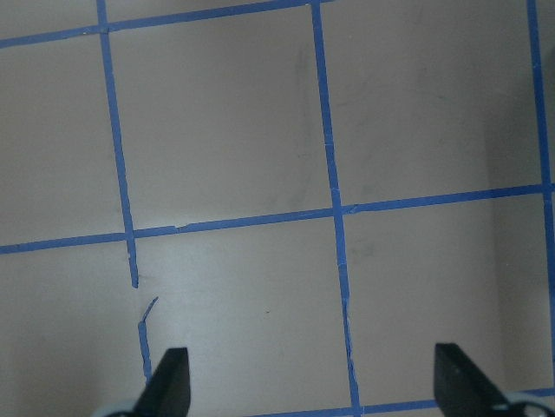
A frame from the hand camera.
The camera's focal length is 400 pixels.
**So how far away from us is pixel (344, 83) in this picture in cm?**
45.7 cm

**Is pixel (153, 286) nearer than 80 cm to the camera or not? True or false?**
true

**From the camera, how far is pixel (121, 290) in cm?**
48.6 cm

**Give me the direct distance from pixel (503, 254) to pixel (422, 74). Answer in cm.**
22.5 cm

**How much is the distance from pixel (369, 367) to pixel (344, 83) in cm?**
33.3 cm

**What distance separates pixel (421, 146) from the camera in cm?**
45.9 cm

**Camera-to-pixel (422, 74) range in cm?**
45.3 cm

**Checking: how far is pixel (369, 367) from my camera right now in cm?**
48.0 cm

